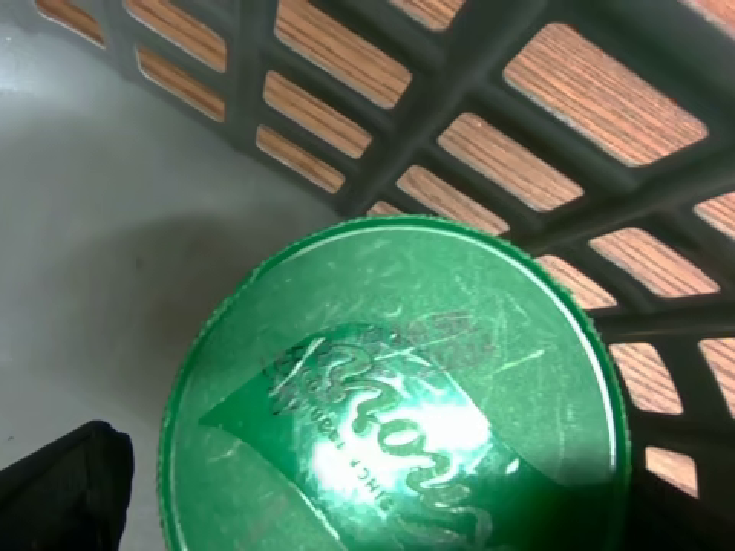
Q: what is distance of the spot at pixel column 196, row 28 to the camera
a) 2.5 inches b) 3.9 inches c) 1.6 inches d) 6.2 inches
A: b) 3.9 inches
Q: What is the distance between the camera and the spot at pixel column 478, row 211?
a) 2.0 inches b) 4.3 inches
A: b) 4.3 inches
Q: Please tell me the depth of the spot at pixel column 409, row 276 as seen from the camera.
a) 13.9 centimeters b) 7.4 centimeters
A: b) 7.4 centimeters
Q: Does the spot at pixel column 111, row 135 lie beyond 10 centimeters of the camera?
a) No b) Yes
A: b) Yes
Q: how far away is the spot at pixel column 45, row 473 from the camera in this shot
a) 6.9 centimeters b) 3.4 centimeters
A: a) 6.9 centimeters
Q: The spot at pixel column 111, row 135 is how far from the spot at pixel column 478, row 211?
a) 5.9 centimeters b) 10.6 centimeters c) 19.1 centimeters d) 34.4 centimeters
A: b) 10.6 centimeters
